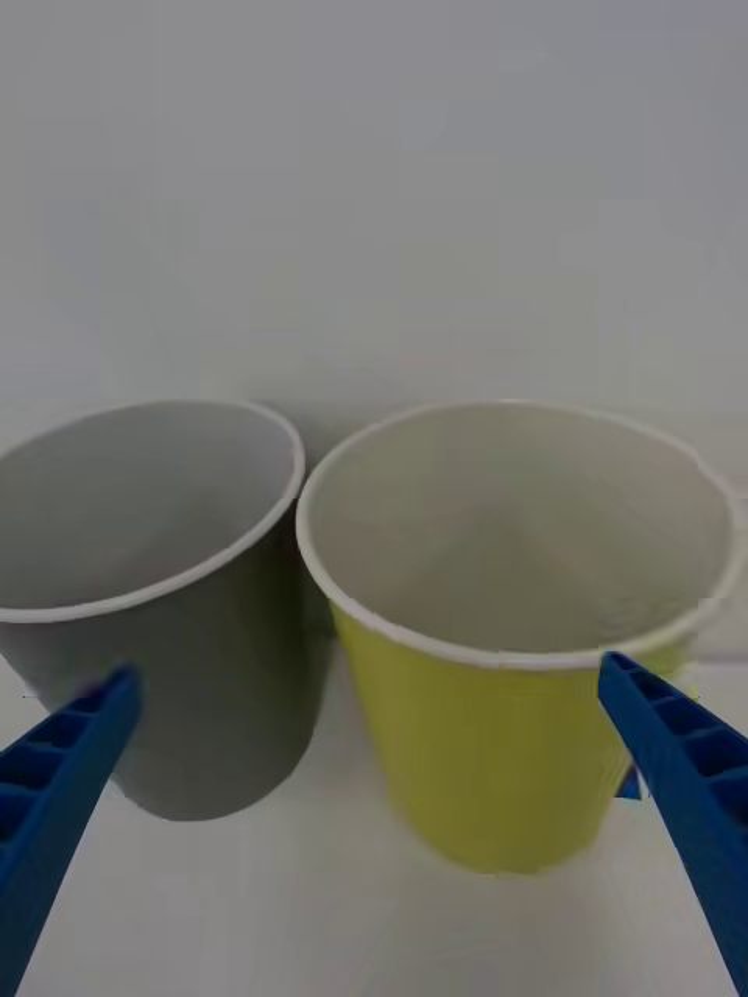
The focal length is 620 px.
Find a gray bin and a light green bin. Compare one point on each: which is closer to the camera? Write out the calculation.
Gray bin: at (189, 700), depth ~ 32.5 cm
Light green bin: at (483, 762), depth ~ 27.8 cm
Depths: 27.8 < 32.5
Closer: light green bin
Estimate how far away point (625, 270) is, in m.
0.334
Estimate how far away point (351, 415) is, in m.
0.412
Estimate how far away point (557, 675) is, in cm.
21.5
